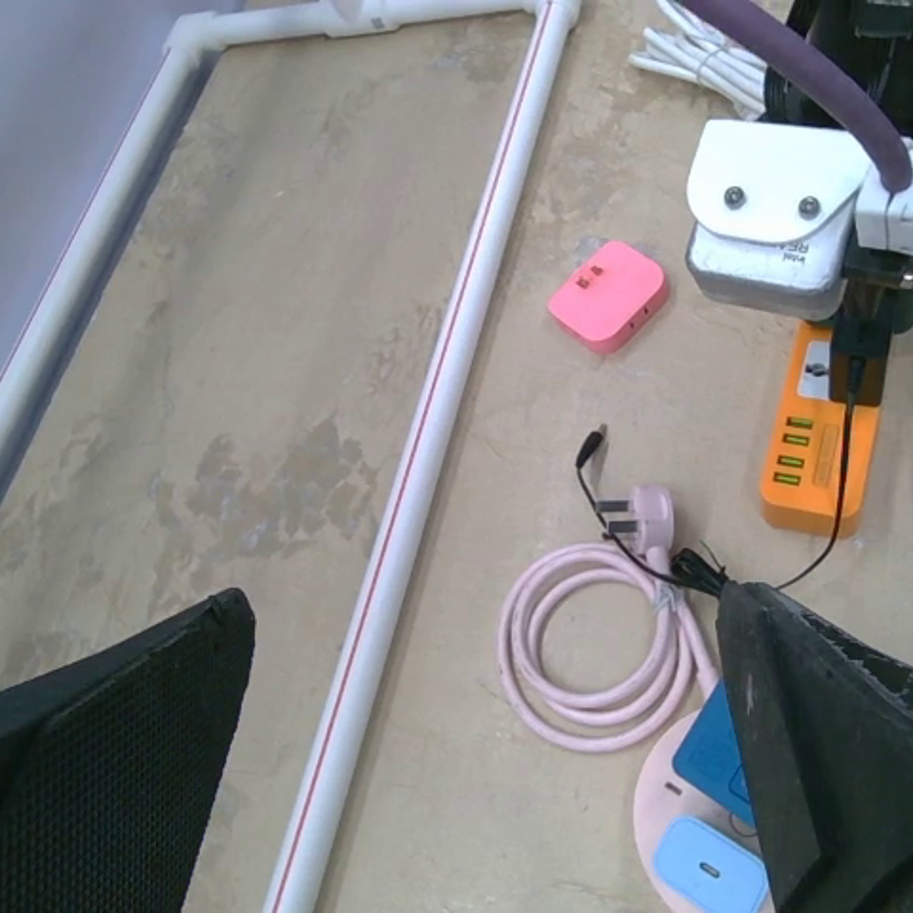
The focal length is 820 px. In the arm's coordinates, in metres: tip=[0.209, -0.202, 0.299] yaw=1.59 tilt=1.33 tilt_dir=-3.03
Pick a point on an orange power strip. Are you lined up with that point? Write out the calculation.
Orange power strip: pixel (805, 438)
Where the gripper would land if it went straight down: (688, 746)
Offset right in the image ≈ 0.061 m
Offset up in the image ≈ 0.153 m
Image right, in the arm's axes = (cos(yaw), sin(yaw)) = (cos(1.59), sin(1.59)) = (-0.019, 1.000)
Image up, in the arm's axes = (-sin(yaw), cos(yaw)) = (-1.000, -0.019)
Move = offset right · image right + offset up · image up = 0.061 · (-0.019, 1.000) + 0.153 · (-1.000, -0.019) = (-0.154, 0.058) m
Goal = tip + move = (0.209, -0.202) + (-0.154, 0.058) = (0.055, -0.144) m
Distance to move = √((-0.154)² + 0.058²) = 0.165 m
Lined up (within 0.02 m)? 0.165 ≥ 0.02, so no
